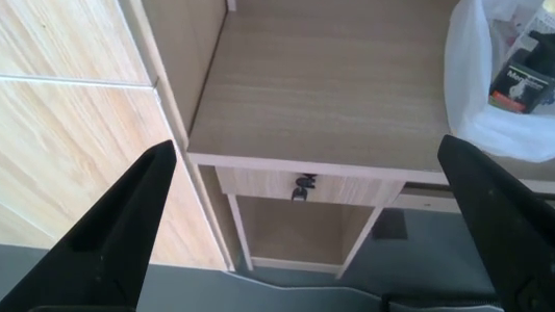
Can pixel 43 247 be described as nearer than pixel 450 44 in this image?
No

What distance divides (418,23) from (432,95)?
176mm

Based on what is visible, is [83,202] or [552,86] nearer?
[552,86]

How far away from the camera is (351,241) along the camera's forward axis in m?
0.828

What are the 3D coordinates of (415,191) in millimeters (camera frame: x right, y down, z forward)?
(211, 56, 534)

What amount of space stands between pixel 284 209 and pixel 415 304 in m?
0.469

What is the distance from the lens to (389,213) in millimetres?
1160

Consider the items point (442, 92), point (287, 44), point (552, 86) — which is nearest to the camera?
point (552, 86)

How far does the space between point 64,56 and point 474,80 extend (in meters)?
0.460

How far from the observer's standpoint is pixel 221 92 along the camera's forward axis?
519mm

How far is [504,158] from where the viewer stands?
456mm

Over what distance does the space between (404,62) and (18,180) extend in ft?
2.260

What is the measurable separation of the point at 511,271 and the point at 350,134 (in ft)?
1.287

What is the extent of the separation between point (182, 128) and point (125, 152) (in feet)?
0.332

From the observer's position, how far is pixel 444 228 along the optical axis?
1136mm

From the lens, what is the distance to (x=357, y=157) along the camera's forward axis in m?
0.455

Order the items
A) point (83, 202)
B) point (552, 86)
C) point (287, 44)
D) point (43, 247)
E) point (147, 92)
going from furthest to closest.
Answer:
point (43, 247) > point (83, 202) > point (287, 44) > point (552, 86) > point (147, 92)

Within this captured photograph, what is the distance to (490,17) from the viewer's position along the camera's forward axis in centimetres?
59.2

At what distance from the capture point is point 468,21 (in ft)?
1.512

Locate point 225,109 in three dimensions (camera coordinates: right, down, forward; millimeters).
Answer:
(-76, -66, 499)

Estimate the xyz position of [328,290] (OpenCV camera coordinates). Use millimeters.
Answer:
(148, 400, 1019)

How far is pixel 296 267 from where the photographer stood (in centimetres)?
102.9

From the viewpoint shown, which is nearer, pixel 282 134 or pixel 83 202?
pixel 282 134
